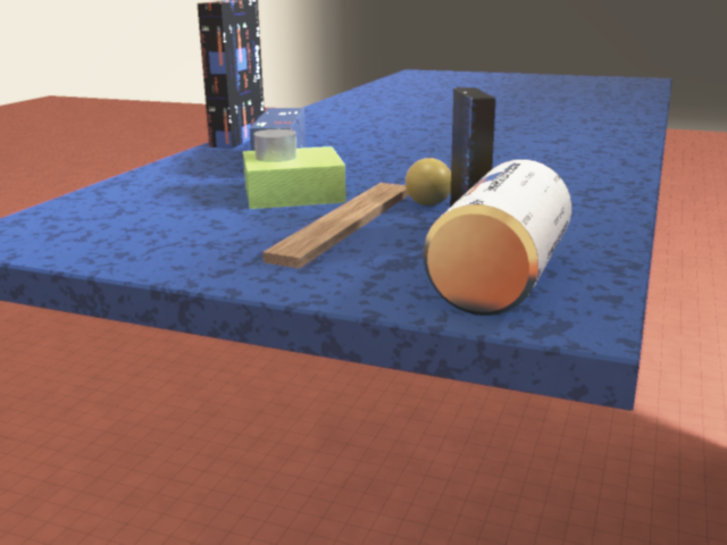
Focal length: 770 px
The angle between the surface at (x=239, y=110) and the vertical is 0 degrees.
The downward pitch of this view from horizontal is 21 degrees.
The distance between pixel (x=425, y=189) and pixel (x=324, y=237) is 117 mm.
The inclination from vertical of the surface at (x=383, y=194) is 89 degrees.
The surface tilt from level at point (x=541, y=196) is 42 degrees.
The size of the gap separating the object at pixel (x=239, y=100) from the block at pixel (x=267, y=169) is 171 mm.
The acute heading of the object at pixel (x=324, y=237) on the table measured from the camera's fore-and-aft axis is 25 degrees.
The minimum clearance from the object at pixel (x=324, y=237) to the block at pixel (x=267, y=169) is 13 mm.
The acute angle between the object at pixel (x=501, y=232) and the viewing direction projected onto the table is 23 degrees.
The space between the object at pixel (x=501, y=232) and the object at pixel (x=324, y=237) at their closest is 96 mm.
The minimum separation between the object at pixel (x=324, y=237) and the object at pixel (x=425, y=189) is 10 mm.
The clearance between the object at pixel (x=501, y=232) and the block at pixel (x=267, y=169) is 150 mm.
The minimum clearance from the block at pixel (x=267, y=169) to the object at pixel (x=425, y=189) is 51 mm.
